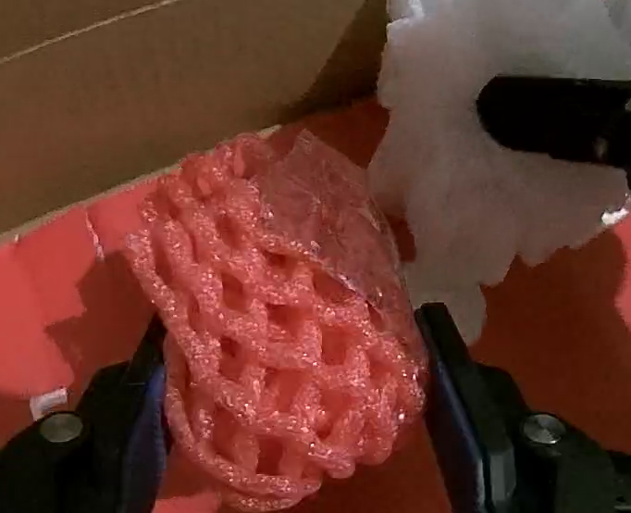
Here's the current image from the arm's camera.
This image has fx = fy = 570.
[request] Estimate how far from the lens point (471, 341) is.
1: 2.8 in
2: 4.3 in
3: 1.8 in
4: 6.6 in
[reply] 4
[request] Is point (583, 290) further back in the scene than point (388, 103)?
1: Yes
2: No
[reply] 1
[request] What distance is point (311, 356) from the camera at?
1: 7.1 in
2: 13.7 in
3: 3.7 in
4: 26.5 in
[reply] 3
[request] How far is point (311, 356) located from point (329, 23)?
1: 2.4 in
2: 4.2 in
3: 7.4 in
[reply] 2
